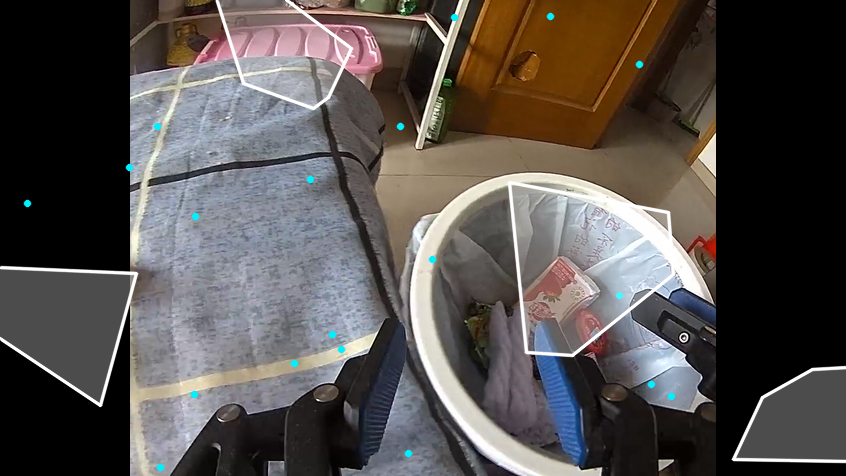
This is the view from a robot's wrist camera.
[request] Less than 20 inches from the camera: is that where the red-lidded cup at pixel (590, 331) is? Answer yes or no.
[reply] yes
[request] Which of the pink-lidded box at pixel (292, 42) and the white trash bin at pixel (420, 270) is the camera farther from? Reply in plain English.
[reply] The more distant is the pink-lidded box.
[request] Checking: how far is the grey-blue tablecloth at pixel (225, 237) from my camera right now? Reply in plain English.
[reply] It's 7.4 inches away.
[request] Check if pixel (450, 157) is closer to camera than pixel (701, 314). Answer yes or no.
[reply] no
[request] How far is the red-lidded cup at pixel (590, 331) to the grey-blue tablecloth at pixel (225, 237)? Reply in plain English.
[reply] Around 12.0 inches, point to point.
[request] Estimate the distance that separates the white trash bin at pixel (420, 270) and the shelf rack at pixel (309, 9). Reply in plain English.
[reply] I get 42.7 inches.
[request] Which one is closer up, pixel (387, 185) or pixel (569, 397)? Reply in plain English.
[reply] Pixel (569, 397) is in front.
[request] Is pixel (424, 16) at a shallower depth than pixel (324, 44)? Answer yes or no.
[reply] no
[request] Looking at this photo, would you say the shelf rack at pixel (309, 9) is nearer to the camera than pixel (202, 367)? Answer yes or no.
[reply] no
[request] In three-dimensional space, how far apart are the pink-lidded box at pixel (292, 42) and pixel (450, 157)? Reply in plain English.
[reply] They're about 26.0 inches apart.
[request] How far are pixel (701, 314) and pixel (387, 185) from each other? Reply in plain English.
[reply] Best guess: 36.1 inches.
